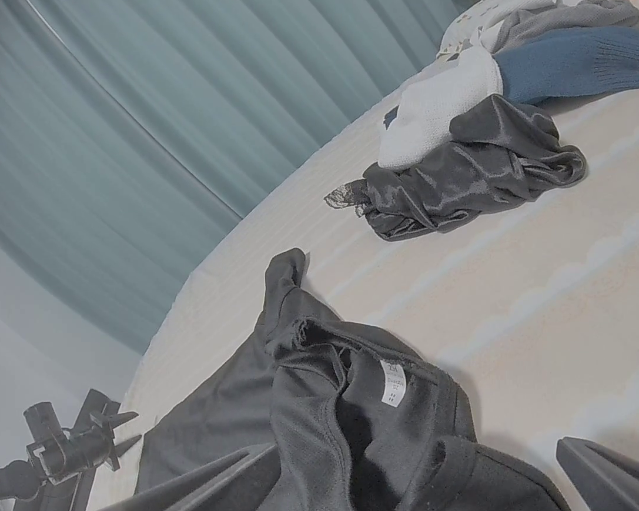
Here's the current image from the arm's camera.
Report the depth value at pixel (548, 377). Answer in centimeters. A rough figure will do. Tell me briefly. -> Seen from the camera, pixel (548, 377) lies at a depth of 11 centimeters.
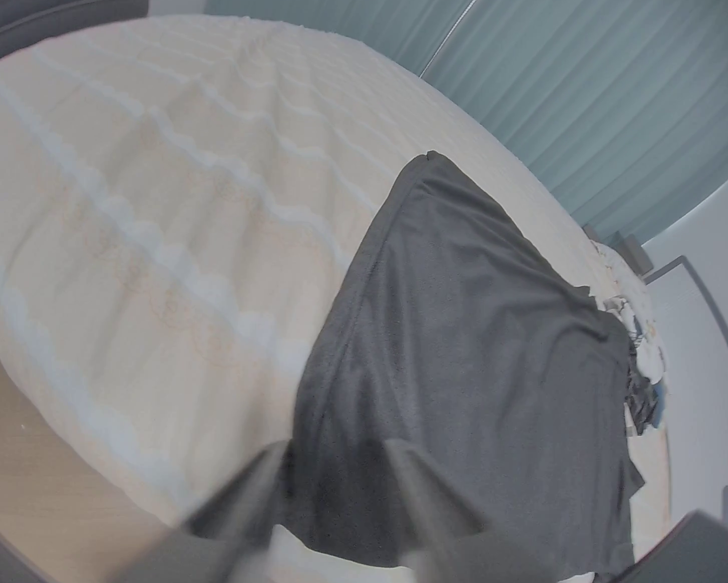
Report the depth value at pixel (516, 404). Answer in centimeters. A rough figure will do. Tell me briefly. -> Seen from the camera, pixel (516, 404) lies at a depth of 18 centimeters.
